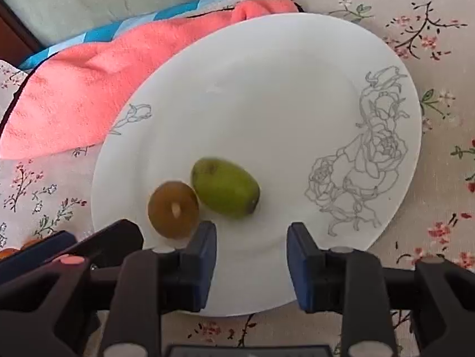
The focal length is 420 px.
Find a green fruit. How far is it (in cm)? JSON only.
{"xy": [223, 185], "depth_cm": 20.9}
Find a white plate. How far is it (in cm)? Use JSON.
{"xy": [304, 99], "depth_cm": 24.9}
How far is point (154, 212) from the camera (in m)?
0.215
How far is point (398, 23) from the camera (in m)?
0.262
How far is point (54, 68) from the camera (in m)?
0.362
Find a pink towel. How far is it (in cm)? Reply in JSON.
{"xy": [74, 97], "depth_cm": 33.0}
